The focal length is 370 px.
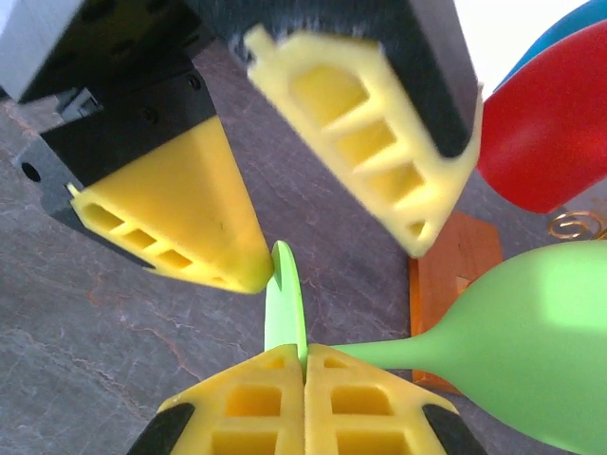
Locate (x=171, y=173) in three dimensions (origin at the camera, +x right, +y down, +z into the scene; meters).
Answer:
(-0.040, -0.015, 0.109)

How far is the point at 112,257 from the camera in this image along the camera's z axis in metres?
0.298

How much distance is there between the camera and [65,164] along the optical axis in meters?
0.087

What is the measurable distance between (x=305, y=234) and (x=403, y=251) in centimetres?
11.6

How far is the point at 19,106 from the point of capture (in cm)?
34.0

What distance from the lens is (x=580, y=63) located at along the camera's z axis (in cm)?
18.4

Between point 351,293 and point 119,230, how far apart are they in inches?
11.17

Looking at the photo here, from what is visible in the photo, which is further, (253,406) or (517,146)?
(517,146)

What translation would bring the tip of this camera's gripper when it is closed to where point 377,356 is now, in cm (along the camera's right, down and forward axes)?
(2.2, 0.8, 2.6)

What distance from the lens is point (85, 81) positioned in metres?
0.082

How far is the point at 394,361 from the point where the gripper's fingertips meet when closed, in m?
0.040

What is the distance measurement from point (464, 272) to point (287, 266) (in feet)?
1.134

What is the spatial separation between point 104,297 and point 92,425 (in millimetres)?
87

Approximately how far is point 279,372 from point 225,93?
0.429 m

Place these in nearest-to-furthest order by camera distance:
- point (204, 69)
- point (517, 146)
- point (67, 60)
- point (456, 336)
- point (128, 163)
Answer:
1. point (67, 60)
2. point (128, 163)
3. point (456, 336)
4. point (517, 146)
5. point (204, 69)

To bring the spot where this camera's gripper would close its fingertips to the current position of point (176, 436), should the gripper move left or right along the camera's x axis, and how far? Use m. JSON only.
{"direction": "left", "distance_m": 0.020}

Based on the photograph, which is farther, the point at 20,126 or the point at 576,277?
the point at 20,126

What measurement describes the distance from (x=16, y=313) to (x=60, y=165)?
0.233m

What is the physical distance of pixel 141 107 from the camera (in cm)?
10.9

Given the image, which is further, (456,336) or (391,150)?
(456,336)

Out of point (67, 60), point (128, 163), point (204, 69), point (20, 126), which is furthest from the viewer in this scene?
point (204, 69)

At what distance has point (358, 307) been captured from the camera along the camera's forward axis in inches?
13.98

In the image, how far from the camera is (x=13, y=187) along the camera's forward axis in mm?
299

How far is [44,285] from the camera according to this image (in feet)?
0.884

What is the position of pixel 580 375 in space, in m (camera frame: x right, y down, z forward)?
(0.081, 0.045, 0.108)

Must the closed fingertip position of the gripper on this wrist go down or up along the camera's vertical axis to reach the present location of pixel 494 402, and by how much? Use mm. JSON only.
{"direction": "down", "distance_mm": 23}

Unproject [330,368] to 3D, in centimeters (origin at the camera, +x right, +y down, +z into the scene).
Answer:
(0.5, 3.0, 7.8)
